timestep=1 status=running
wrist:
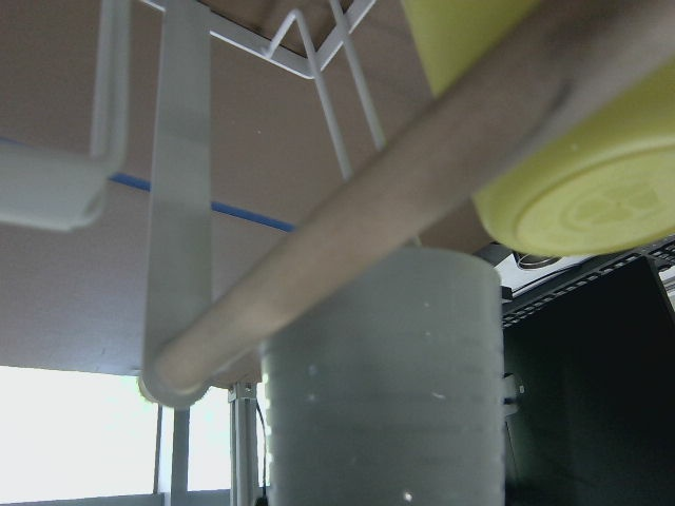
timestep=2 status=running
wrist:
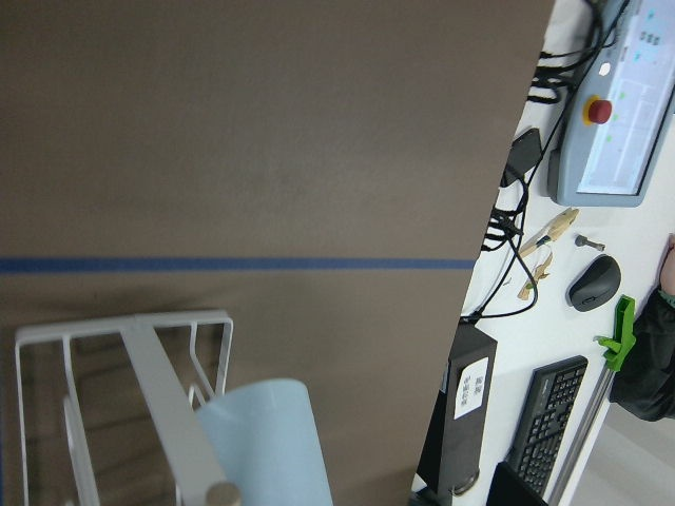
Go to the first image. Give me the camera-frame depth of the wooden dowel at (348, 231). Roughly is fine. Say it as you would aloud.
seven centimetres

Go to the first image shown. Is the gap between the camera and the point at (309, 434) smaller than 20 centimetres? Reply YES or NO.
YES

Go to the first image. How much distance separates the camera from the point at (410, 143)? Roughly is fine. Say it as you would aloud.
six centimetres

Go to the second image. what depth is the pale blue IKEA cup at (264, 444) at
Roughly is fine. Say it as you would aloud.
twenty-six centimetres

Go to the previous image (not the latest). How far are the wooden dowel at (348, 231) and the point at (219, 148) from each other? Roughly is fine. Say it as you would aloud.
twenty-five centimetres

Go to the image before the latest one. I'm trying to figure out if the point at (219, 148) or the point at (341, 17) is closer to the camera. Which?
the point at (341, 17)

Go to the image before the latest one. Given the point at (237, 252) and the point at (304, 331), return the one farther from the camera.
the point at (237, 252)

